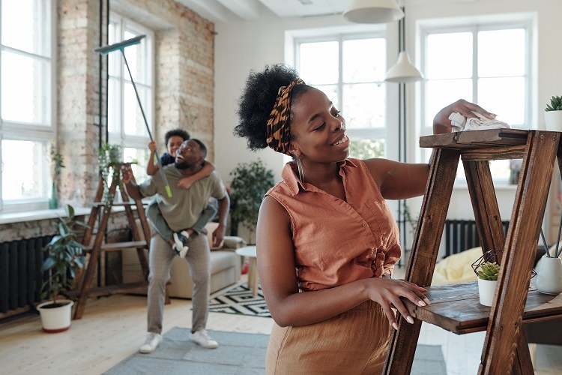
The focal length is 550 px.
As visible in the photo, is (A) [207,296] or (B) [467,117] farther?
(A) [207,296]

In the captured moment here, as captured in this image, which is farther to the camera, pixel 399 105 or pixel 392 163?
pixel 399 105

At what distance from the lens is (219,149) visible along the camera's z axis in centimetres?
783

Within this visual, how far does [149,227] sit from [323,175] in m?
4.16

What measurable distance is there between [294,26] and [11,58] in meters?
3.84

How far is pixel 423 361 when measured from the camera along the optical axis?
3.52 m

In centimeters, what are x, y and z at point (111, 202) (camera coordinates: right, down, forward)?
(-146, 13, 475)

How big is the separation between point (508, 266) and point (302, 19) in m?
6.90

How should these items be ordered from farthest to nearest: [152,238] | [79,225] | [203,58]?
1. [203,58]
2. [79,225]
3. [152,238]

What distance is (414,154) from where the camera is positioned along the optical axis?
7.05 metres

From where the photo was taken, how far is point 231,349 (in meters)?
3.79

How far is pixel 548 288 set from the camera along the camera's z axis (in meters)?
1.14

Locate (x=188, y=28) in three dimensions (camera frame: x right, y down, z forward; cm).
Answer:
(-121, -207, 718)

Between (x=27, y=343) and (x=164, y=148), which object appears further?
(x=164, y=148)

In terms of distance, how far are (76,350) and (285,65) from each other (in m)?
2.94

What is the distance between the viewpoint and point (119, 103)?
20.1 ft

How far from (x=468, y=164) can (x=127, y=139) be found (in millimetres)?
5441

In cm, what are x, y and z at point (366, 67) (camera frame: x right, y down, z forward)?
(118, -165, 756)

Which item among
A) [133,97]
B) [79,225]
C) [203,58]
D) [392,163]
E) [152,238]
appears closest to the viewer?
[392,163]

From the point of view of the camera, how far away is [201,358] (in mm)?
3631

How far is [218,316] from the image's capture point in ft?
15.5

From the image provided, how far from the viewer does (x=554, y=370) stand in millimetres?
3303

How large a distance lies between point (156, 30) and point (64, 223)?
11.3 ft
